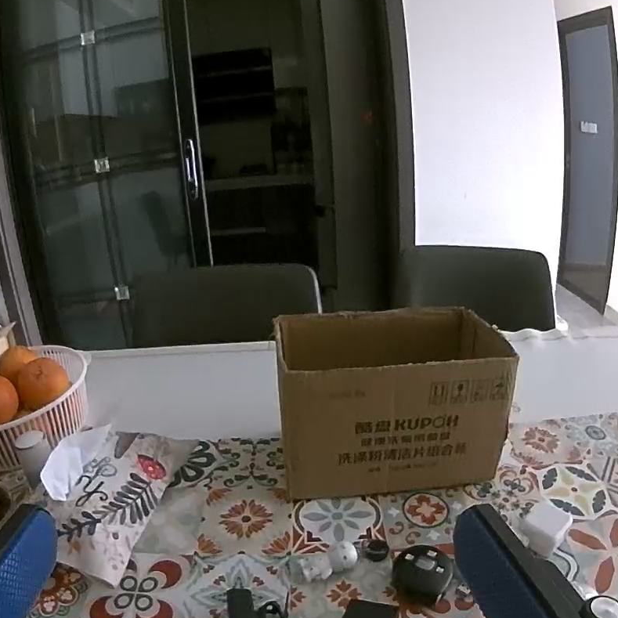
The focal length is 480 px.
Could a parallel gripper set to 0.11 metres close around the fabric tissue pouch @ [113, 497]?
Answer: Yes.
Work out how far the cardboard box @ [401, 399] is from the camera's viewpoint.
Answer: 42.8 centimetres.
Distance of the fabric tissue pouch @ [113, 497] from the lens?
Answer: 43.8 centimetres.
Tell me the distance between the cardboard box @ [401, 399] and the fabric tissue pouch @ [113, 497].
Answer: 28.6 centimetres.
